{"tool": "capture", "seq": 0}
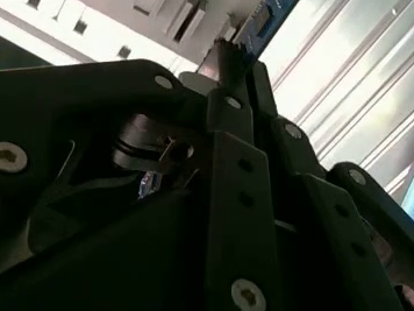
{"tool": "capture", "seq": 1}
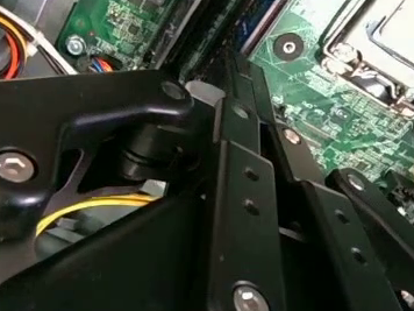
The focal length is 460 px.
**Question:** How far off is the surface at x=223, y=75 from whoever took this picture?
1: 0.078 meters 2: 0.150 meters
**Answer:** 2

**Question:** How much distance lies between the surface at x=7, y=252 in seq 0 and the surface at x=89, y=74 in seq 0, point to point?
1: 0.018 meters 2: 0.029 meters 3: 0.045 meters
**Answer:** 3

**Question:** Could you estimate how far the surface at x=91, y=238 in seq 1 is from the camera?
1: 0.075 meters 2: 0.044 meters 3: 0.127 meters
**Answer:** 1

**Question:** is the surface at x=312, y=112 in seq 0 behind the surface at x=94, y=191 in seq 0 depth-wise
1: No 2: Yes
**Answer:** 2

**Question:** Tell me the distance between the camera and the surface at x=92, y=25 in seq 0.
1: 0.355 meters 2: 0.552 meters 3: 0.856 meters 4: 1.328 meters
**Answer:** 1

